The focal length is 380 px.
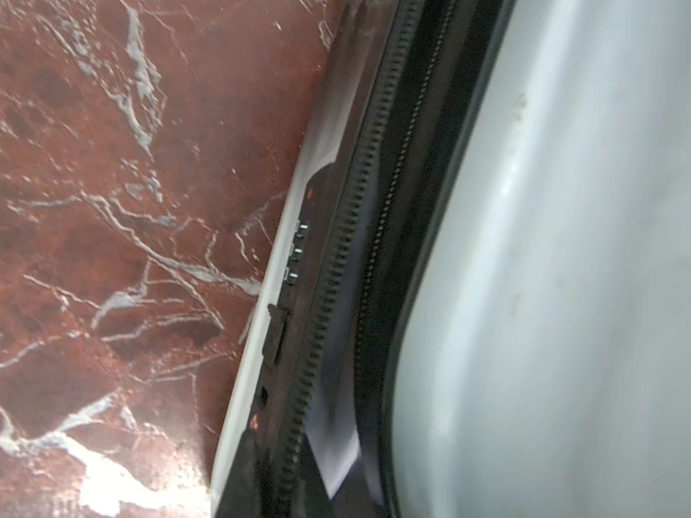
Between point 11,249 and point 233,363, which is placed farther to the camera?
point 233,363

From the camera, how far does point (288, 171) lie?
0.669ft

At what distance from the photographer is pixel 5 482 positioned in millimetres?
145

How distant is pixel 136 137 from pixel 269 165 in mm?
69

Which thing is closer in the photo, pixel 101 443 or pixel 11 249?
pixel 11 249

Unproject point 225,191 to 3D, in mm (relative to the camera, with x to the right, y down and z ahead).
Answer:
(-64, -33, 187)

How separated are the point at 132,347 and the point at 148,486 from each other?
63 mm

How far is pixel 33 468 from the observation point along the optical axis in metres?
0.150

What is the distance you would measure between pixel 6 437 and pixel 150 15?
197 mm

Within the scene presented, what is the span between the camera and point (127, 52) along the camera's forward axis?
6.36 inches

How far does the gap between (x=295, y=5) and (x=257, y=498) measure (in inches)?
8.67

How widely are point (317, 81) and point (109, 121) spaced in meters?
0.114

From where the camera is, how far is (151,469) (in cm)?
17.4

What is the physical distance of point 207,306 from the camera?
0.184 meters

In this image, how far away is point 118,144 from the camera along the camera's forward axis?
161 millimetres

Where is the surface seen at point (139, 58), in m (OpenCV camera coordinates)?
(-0.102, -0.093, 0.164)

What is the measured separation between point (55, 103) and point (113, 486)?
6.72 inches

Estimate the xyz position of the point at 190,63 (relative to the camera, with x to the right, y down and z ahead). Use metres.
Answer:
(-0.080, -0.095, 0.176)

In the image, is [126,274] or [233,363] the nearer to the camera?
[126,274]

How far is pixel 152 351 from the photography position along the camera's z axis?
0.172m

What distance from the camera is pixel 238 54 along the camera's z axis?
7.40 inches
